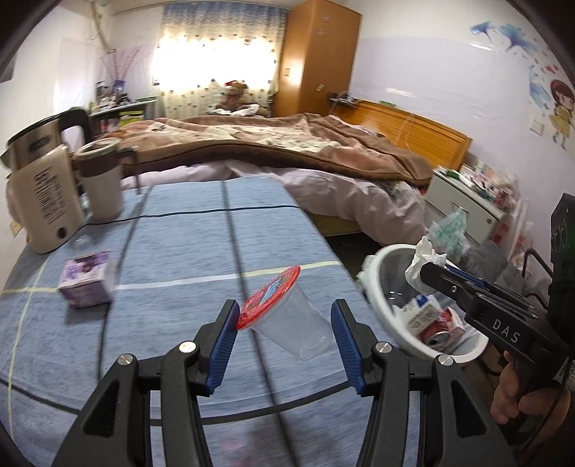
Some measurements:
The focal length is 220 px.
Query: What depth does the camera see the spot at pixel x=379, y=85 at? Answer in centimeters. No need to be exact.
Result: 145 cm
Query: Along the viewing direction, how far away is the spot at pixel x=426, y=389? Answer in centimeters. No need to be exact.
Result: 6 cm
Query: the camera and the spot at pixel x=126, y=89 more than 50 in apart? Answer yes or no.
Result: Yes
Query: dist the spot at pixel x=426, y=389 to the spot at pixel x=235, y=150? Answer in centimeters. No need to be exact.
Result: 68 cm
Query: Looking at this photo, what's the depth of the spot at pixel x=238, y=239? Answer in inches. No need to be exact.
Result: 12 in
